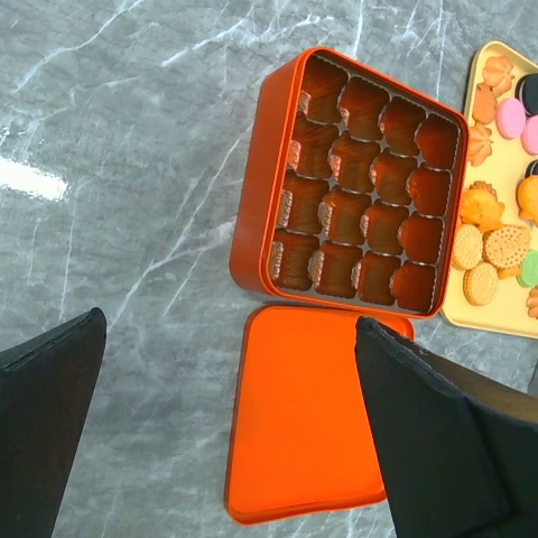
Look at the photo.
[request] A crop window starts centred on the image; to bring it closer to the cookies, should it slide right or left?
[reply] Right.
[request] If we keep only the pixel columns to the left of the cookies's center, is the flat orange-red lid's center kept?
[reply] Yes.
